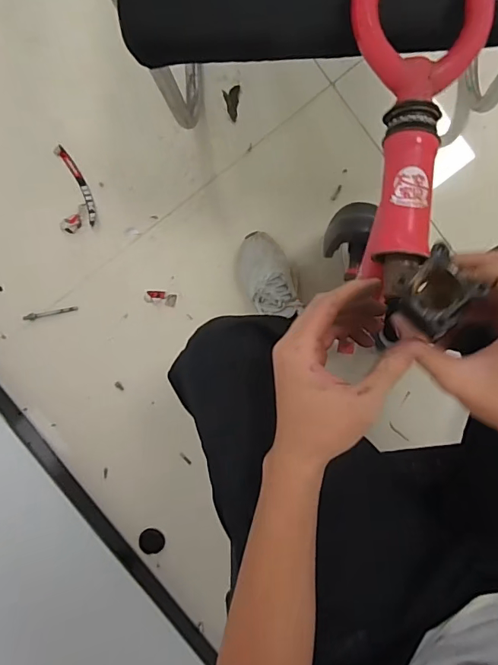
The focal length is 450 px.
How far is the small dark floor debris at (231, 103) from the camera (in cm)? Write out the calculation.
Edge pixels: (224, 90), (233, 123)
Physical span ~ 6.7 cm
Span in the image = sqrt((233 - 224)**2 + (123 - 90)**2) = 34 px
Depth = focal length * physical span / span in the image = 450 * 6.7 / 34 = 88.7 cm
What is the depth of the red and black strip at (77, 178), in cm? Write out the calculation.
Edge pixels: (59, 145), (96, 221)
Physical span ~ 17.1 cm
Span in the image = sqrt((96 - 59)**2 + (221 - 145)**2) = 85 px
Depth = focal length * physical span / span in the image = 450 * 17.1 / 85 = 90.5 cm
